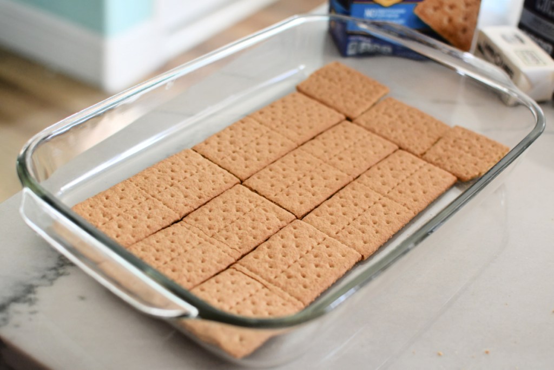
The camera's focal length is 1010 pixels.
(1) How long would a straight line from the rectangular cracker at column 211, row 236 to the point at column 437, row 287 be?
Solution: Approximately 162 millimetres.
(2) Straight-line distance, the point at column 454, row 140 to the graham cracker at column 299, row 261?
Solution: Approximately 207 millimetres.
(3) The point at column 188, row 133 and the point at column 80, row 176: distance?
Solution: Approximately 105 millimetres.
